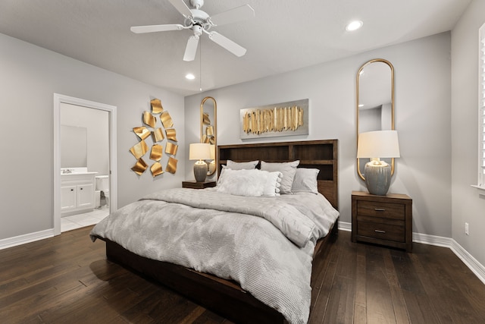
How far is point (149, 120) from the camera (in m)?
4.344
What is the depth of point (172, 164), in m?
4.844
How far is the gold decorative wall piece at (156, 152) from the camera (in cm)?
447.9
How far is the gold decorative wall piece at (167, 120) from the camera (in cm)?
467.6
